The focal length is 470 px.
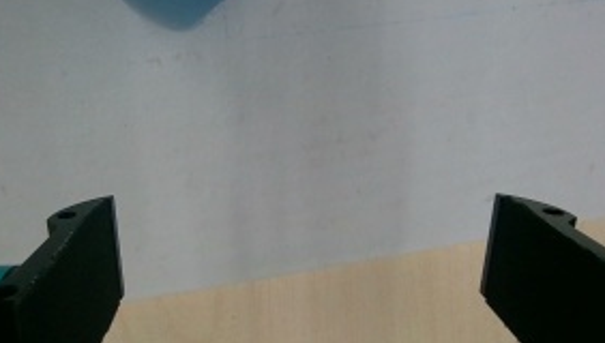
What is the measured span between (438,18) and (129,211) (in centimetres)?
17.9

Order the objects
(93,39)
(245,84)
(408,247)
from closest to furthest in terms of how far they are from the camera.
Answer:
(93,39)
(245,84)
(408,247)

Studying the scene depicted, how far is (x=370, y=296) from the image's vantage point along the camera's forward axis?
0.268 meters

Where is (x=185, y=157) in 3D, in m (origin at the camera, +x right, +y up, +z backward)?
(-0.057, 0.007, -0.221)

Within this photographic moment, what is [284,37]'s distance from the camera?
222 mm

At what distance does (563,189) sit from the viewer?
0.288 metres

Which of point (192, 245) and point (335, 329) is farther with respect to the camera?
point (335, 329)

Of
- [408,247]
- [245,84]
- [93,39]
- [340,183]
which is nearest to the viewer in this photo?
[93,39]

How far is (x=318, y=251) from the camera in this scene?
0.828 ft

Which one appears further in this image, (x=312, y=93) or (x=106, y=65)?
(x=312, y=93)

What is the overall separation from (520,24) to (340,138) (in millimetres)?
110

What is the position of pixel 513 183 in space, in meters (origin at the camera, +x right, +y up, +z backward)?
(0.118, -0.007, -0.277)

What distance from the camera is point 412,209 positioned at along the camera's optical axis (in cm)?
26.3

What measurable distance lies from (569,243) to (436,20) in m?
0.182

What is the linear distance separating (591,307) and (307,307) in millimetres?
194

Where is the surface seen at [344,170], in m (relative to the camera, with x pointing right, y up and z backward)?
(0.021, 0.000, -0.246)

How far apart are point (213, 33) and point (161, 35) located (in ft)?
0.076

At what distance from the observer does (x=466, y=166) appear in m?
0.265

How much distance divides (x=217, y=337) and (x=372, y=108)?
14.7 cm

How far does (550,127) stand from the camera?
275 mm

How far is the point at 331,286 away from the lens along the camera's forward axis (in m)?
0.259

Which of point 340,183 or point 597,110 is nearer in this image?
point 340,183

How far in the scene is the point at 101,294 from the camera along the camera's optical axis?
0.289ft
